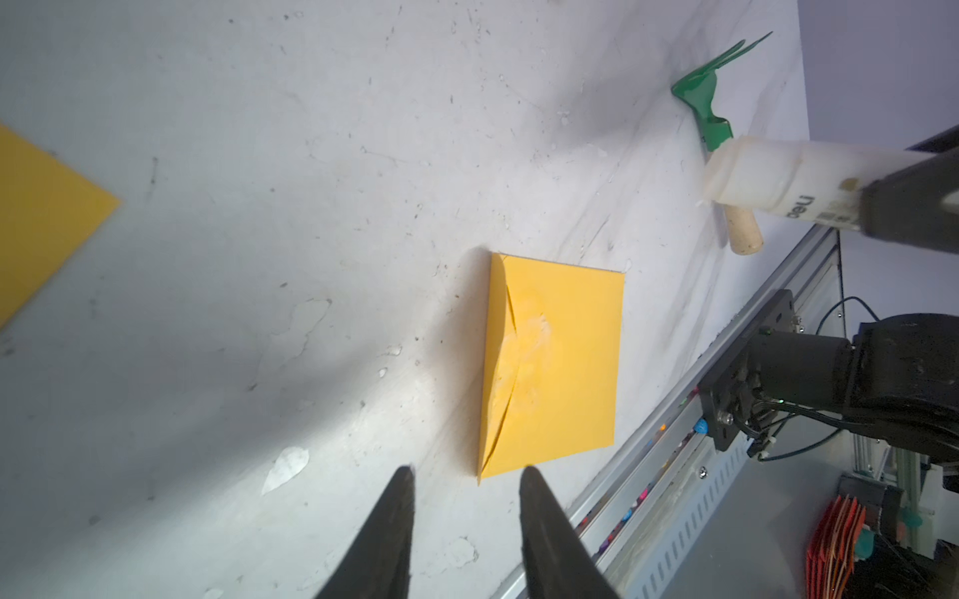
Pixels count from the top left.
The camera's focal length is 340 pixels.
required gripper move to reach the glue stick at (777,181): Right by 11 cm, then up by 7 cm, then forward by 6 cm.
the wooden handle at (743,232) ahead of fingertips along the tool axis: 21 cm.
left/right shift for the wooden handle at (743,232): Right by 23 cm.
